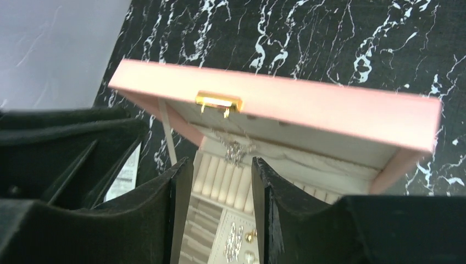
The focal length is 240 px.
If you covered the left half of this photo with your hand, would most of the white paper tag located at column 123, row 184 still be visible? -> no
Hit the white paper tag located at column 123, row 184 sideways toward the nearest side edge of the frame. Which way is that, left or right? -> left
